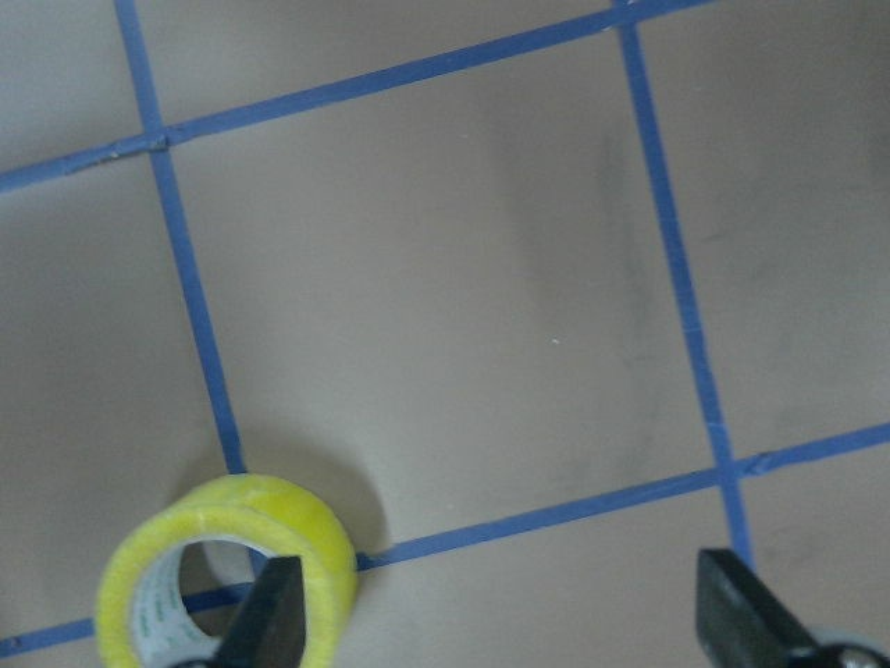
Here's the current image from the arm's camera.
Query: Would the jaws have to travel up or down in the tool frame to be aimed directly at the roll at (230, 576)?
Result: You'd move down.
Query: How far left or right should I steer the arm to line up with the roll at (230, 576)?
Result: Roughly 5.0 inches to the left.
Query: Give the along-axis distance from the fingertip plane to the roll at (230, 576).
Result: Looks like 6.8 inches.
